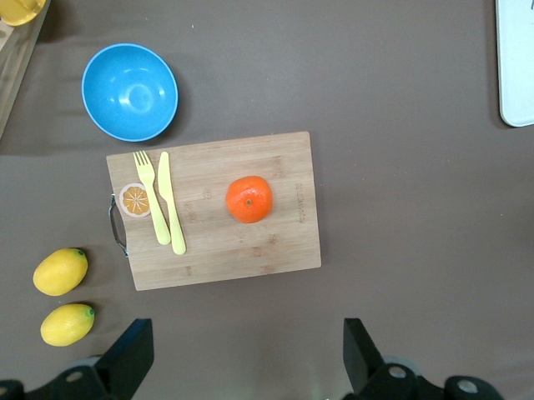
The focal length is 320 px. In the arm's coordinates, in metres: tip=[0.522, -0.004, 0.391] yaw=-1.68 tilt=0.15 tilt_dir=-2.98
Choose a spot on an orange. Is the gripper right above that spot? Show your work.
Orange: pixel (249, 195)
Going straight down, the gripper lands at: (253, 194)
Error right in the picture ≈ -0.006 m
Error up in the picture ≈ -0.001 m
Picture right, in the arm's axes = (cos(yaw), sin(yaw)) = (cos(-1.68), sin(-1.68)) = (-0.109, -0.994)
Picture up, in the arm's axes = (-sin(yaw), cos(yaw)) = (0.994, -0.109)
Move = error right × picture right + error up × picture up = -0.006 × (-0.109, -0.994) + (-0.001) × (0.994, -0.109) = (0.000, 0.006) m
New position = tip + move = (0.522, -0.004) + (0.000, 0.006) = (0.522, 0.002) m
Distance to move = √(0.000² + 0.006²) = 0.006 m
Lined up (within 0.02 m)? 0.006 < 0.02, so yes
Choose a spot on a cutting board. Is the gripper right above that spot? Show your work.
Cutting board: pixel (227, 249)
Going straight down, the gripper lands at: (253, 194)
Error right in the picture ≈ -0.048 m
Error up in the picture ≈ -0.106 m
Picture right, in the arm's axes = (cos(yaw), sin(yaw)) = (cos(-1.68), sin(-1.68)) = (-0.109, -0.994)
Picture up, in the arm's axes = (-sin(yaw), cos(yaw)) = (0.994, -0.109)
Move = error right × picture right + error up × picture up = -0.048 × (-0.109, -0.994) + (-0.106) × (0.994, -0.109) = (-0.100, 0.059) m
New position = tip + move = (0.522, -0.004) + (-0.100, 0.059) = (0.422, 0.055) m
Distance to move = √((-0.100)² + 0.059²) = 0.116 m
Lined up (within 0.02 m)? 0.116 ≥ 0.02, so no
